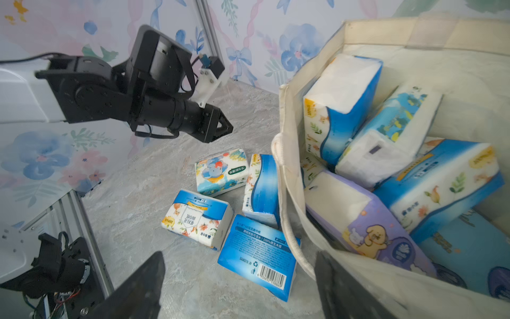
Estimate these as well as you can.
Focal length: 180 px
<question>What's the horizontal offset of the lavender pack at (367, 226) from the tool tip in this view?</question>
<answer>To line the gripper up with the lavender pack at (367, 226), it needs to move 12.3 cm to the right.</answer>
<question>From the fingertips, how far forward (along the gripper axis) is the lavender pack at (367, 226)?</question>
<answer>In the pointing direction, the distance still to close between the jaws and the lavender pack at (367, 226) is 7.1 cm.</answer>
